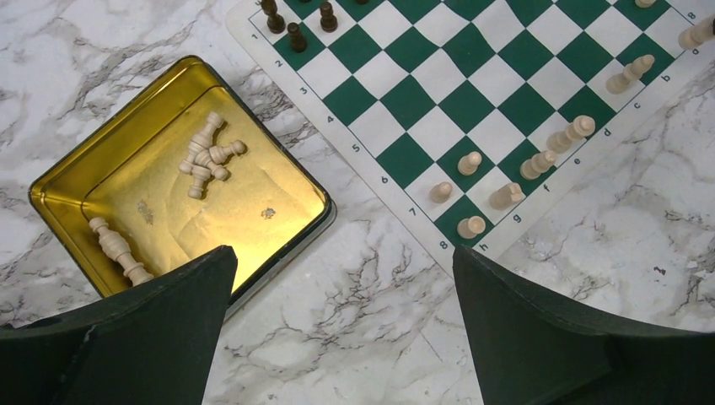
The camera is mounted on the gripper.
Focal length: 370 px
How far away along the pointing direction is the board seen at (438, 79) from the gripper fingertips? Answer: 21.5 centimetres.
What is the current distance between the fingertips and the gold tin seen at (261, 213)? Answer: 18.3 centimetres.
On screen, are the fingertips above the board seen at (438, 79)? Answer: No.
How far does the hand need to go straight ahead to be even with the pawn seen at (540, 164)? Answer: 12.3 centimetres.
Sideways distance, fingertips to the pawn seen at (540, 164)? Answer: 14.7 centimetres right.
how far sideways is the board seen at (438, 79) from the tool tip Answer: 7.8 centimetres right.
